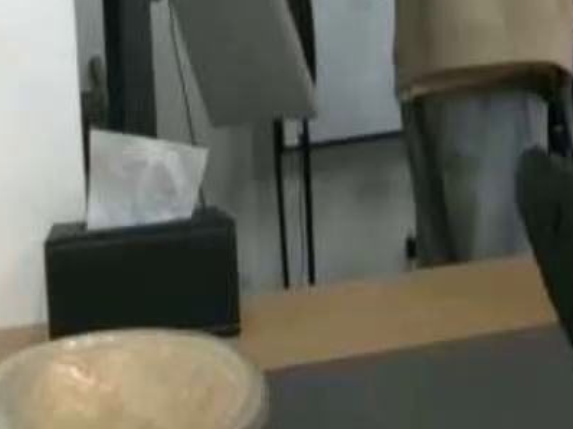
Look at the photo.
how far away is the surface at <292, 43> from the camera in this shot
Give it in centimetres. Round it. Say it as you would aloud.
One hundred eighty-eight centimetres

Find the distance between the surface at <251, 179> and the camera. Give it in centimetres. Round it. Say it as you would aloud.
Three hundred nine centimetres

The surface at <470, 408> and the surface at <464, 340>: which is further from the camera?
The surface at <464, 340>

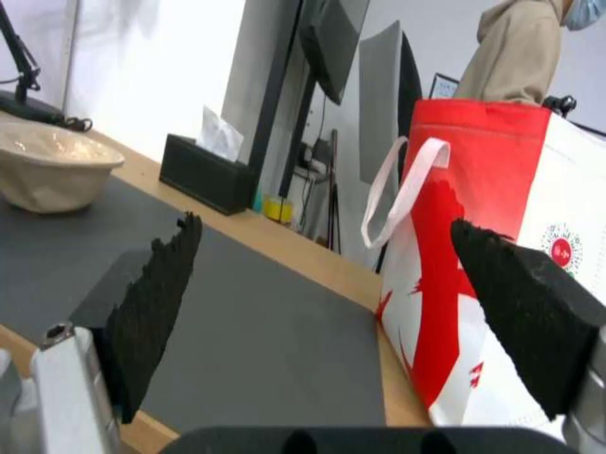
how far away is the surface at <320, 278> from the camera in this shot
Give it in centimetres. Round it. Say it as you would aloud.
Sixty-four centimetres

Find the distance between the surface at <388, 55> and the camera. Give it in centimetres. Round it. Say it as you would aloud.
One hundred sixty-two centimetres

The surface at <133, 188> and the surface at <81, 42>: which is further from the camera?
The surface at <81, 42>

